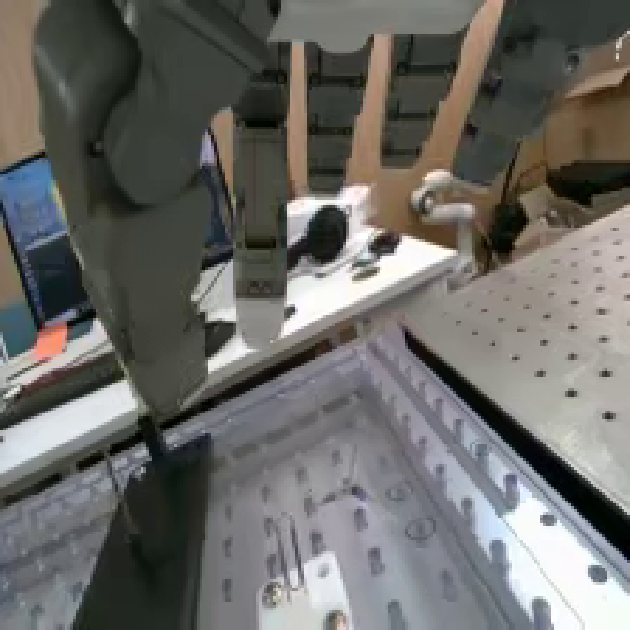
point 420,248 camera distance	79.0 cm
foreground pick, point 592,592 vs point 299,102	point 592,592
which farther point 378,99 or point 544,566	point 378,99
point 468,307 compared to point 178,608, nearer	point 178,608
